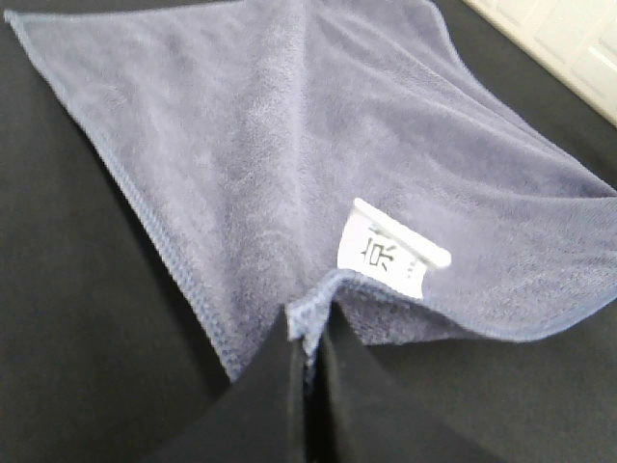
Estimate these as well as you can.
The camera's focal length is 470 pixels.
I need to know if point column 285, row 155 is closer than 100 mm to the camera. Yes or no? No.
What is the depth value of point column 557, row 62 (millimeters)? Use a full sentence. The camera is separated from point column 557, row 62 by 444 mm.
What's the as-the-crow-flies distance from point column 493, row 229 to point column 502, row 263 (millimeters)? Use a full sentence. The straight-line distance between point column 493, row 229 and point column 502, row 263 is 24 mm.
